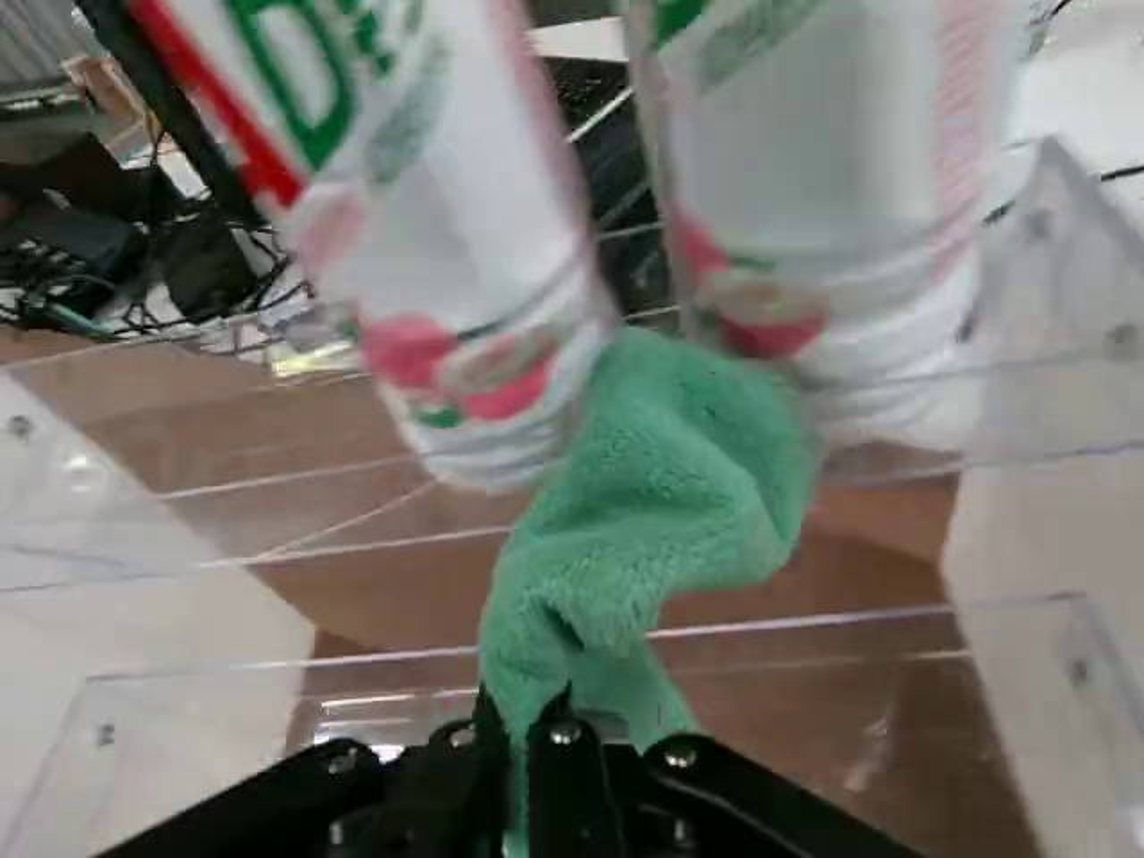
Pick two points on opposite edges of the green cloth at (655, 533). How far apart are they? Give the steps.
Real span ≈ 7.5 cm
Edge pixels: (572, 697), (742, 363)
Apparent span = √((742 − 572)² + (697 − 363)²) = 375 px
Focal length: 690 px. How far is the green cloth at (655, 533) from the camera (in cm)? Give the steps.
Distance from the camera = focal length × real span ÷ apparent span = 690 × 7.5 ÷ 375 = 13.8 cm
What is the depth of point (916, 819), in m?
0.271
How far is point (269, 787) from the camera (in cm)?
9.6
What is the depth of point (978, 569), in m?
0.273
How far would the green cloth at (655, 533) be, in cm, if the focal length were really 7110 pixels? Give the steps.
Distance from the camera = focal length × real span ÷ apparent span = 7110 × 7.5 ÷ 375 = 142.2 cm
